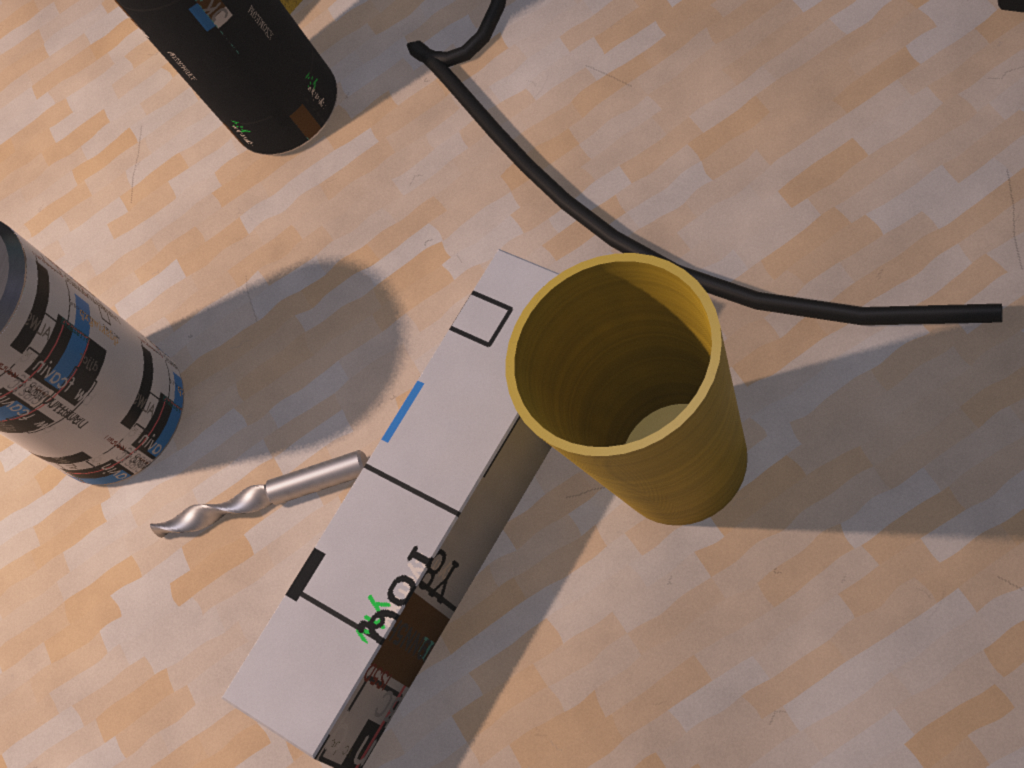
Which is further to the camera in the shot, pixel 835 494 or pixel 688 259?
pixel 688 259

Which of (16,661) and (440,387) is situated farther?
(16,661)

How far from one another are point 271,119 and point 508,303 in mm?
160

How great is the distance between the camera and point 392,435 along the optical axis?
572 mm

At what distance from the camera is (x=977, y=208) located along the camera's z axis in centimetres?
57.4

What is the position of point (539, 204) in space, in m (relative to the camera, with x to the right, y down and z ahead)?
(0.011, -0.075, 0.639)

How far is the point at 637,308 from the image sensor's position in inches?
20.60

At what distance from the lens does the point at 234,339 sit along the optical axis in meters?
0.662

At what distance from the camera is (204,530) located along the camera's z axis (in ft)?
2.060

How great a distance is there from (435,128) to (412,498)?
19.1 cm

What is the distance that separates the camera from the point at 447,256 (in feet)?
2.112

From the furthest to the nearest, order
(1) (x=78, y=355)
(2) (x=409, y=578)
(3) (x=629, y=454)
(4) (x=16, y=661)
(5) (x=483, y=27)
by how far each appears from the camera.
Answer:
(5) (x=483, y=27) > (4) (x=16, y=661) > (1) (x=78, y=355) > (2) (x=409, y=578) > (3) (x=629, y=454)

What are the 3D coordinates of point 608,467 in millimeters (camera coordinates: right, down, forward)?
(31, 26, 487)

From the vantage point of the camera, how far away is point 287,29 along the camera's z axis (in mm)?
651

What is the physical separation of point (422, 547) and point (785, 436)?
138 mm

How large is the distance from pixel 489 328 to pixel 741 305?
0.320 feet

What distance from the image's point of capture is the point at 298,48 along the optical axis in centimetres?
65.9
